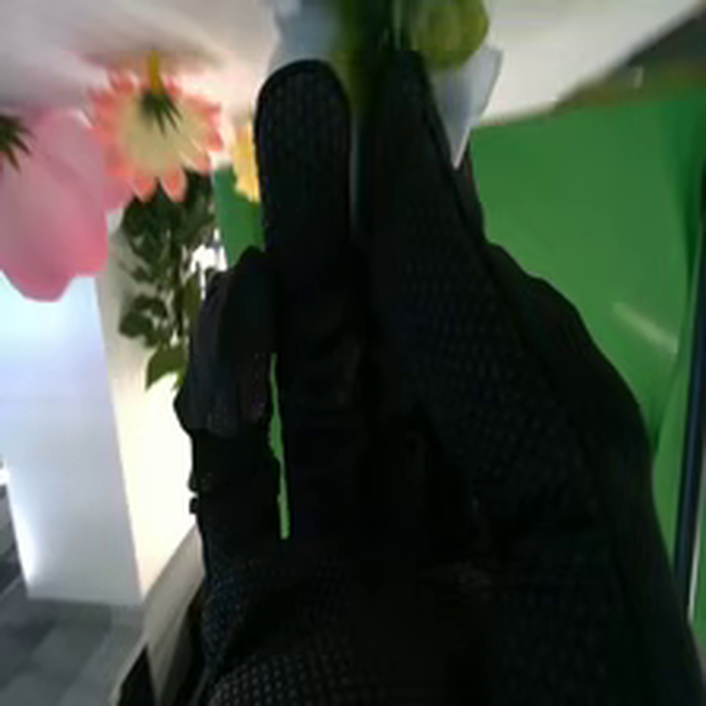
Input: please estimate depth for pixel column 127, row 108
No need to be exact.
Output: It's roughly 111 mm from the lens.
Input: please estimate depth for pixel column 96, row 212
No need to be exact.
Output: It's roughly 138 mm from the lens.
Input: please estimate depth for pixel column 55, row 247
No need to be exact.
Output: It's roughly 133 mm from the lens.
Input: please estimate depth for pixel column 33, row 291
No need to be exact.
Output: It's roughly 131 mm from the lens.
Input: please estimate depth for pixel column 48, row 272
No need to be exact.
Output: It's roughly 132 mm from the lens.
